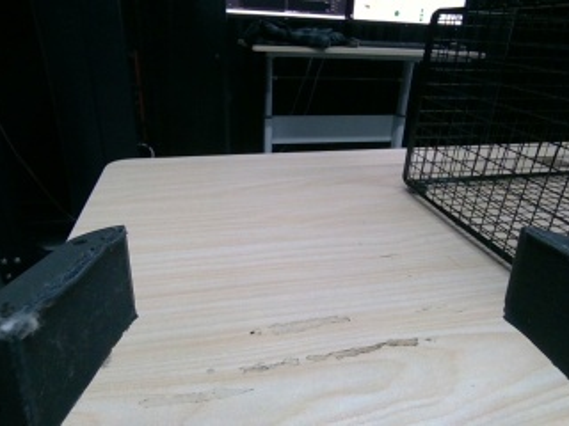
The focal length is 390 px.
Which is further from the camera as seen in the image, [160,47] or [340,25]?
[340,25]

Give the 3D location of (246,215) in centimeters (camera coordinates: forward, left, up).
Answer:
(34.3, 3.4, -0.2)

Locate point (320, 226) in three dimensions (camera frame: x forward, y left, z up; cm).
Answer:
(32.9, -3.1, -1.1)

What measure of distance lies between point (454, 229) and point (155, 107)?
1660 millimetres

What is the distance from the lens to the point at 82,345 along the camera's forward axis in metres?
0.066

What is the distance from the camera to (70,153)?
4.292ft

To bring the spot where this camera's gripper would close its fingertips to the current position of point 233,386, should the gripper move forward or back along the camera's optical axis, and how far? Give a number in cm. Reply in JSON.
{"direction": "forward", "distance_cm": 6.4}

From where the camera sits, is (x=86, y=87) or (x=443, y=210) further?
(x=86, y=87)

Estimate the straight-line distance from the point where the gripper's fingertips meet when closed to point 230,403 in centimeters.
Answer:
10.1

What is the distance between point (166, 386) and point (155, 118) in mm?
1745

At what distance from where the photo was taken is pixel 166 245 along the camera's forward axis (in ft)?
0.952

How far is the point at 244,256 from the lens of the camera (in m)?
0.282

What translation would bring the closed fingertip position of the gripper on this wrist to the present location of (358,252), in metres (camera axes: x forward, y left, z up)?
(0.177, -0.046, -0.023)

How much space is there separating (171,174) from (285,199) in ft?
0.451

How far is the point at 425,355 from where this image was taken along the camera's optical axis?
19.8 cm

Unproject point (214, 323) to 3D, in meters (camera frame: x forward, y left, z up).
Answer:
(0.216, 0.039, -0.062)

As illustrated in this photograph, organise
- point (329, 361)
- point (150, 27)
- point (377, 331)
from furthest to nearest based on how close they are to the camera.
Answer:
point (150, 27), point (377, 331), point (329, 361)

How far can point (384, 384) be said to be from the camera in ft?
0.594

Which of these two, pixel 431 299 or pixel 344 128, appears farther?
pixel 344 128

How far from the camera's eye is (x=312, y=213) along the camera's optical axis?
350 mm

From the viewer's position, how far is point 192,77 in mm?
1696

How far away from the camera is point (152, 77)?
168.7 cm

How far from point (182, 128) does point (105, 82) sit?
0.562 metres

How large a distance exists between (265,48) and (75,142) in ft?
2.811

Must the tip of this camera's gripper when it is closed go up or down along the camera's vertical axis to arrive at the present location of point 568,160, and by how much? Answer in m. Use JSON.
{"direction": "up", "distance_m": 0.078}

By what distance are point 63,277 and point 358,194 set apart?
0.352 metres

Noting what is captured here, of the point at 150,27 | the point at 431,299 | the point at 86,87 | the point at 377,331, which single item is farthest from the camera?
the point at 150,27
